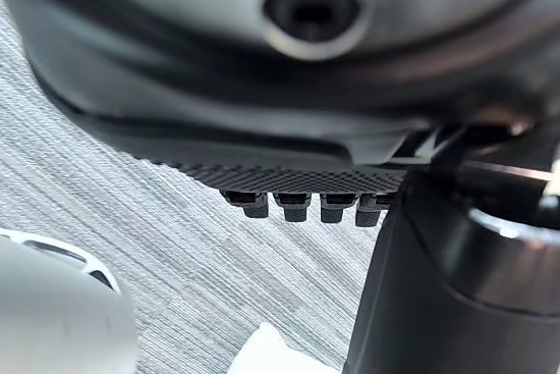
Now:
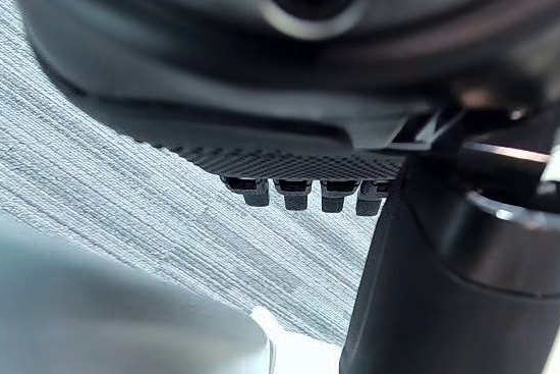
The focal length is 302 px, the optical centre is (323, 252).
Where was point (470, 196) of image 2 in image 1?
on the gripper
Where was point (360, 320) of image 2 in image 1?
on the gripper
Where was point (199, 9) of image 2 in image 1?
on the gripper
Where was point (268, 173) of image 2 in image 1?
on the gripper
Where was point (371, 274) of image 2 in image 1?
on the gripper
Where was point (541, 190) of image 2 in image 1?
on the gripper
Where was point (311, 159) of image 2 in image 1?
on the gripper
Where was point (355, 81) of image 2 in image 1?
on the gripper
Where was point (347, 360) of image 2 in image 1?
on the gripper
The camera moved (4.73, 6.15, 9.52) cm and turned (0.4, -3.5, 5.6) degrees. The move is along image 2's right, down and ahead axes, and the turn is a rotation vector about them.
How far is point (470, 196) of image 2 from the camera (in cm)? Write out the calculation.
Same point in image 1: it moves with the camera, so can't triangulate
Depth by eye ≈ 4.6 cm
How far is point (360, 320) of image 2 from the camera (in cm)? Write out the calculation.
Same point in image 1: it moves with the camera, so can't triangulate
Depth by eye ≈ 6.7 cm
